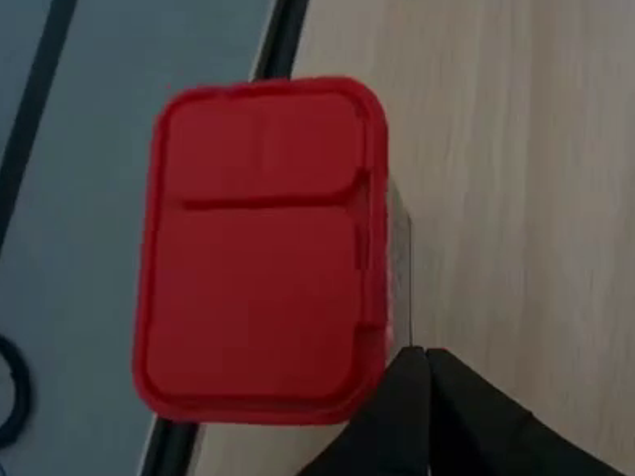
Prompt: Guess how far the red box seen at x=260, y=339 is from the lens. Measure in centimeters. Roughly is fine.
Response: 8 cm

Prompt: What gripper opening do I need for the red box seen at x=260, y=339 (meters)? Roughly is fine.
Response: 0.04 m

